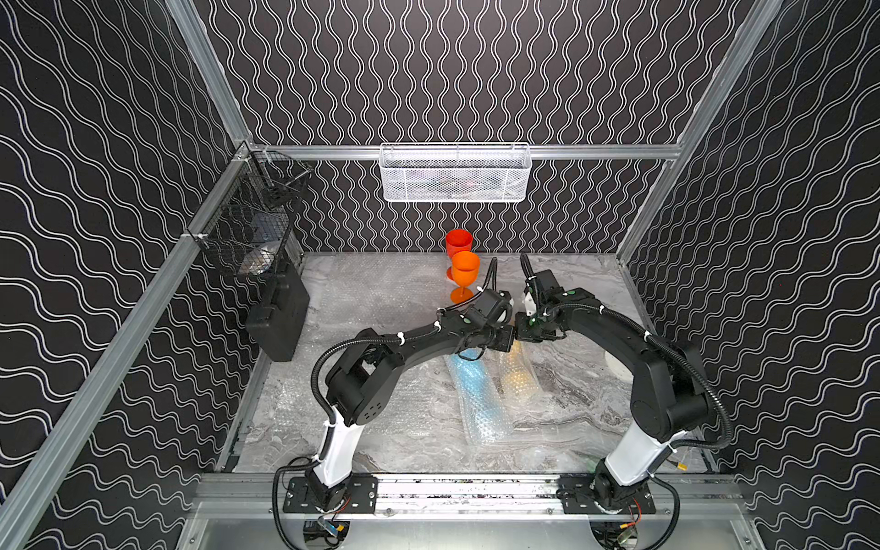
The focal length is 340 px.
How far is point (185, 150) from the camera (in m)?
0.729
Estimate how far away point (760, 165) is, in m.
0.715
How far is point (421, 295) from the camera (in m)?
1.114
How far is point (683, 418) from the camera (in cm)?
48.4
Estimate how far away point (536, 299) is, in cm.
76.7
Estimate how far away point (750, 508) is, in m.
0.740
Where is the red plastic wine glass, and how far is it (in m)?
(458, 240), 1.074 m
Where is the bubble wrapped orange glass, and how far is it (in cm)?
(426, 412), 87.8 cm
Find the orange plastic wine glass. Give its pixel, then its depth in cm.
(465, 264), 102.7 cm
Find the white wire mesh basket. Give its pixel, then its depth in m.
(427, 172), 0.610 m
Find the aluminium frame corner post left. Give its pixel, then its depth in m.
(227, 101), 0.830 m
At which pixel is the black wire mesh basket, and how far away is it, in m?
(246, 230), 0.955 m
